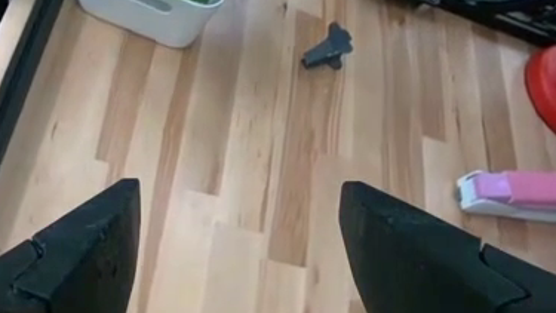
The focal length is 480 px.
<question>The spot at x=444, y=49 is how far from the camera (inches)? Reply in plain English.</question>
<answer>In this image, the depth of the spot at x=444, y=49 is roughly 26.2 in.</answer>
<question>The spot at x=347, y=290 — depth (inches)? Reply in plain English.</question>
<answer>The spot at x=347, y=290 has a depth from the camera of 18.2 in.</answer>
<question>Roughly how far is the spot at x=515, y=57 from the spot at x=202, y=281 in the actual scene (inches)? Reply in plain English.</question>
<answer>The direct distance between the spot at x=515, y=57 and the spot at x=202, y=281 works out to 22.2 in.</answer>
